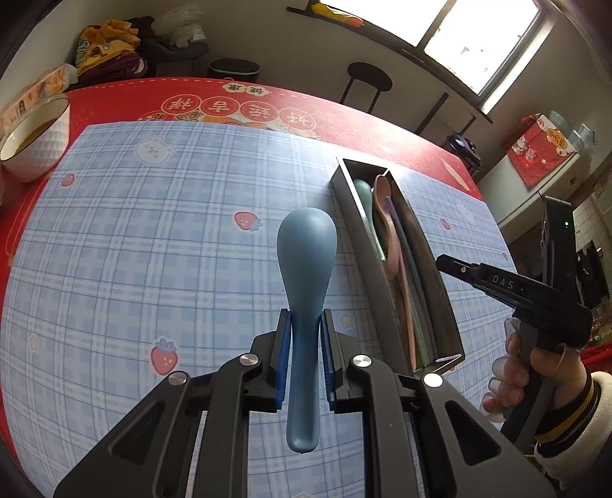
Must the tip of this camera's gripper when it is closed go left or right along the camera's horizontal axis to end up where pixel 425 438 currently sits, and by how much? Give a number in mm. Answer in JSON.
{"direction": "right", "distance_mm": 36}

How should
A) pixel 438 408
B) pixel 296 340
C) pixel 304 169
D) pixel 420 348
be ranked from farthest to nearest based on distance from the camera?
pixel 304 169 > pixel 420 348 > pixel 296 340 > pixel 438 408

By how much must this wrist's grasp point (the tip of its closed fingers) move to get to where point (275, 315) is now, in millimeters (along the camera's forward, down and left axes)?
(75, 20, 26)

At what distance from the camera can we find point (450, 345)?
0.716 ft

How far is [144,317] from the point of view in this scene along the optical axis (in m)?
0.162

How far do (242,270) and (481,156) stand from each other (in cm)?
211.3

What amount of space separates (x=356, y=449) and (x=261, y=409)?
0.176 meters

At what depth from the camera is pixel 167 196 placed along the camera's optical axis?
0.731 feet

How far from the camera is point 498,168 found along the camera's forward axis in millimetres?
1294

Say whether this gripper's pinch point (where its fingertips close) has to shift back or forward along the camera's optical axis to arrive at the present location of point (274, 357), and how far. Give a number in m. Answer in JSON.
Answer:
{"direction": "back", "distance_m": 0.050}

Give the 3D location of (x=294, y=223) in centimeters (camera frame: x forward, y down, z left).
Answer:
(13.0, -1.7, 0.6)

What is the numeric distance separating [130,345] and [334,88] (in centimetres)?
133.1

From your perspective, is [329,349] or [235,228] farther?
[235,228]

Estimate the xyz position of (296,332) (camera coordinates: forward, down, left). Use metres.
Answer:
(0.117, 0.040, 0.004)

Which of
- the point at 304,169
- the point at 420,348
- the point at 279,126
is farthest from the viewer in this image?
the point at 279,126

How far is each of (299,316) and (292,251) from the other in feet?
0.112

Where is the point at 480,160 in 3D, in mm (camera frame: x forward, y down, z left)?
(1032, -561, -1054)

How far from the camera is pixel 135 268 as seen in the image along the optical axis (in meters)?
0.177

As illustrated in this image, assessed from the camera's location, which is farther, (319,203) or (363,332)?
(319,203)

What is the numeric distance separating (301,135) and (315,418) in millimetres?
381

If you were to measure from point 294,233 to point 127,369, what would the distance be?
0.176 metres

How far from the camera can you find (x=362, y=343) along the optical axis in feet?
0.717

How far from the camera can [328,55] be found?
2.777 feet

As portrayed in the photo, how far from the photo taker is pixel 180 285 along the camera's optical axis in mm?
187

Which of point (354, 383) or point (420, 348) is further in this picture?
point (420, 348)

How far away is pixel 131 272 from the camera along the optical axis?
0.174 m

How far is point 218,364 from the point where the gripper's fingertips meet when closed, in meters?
0.096
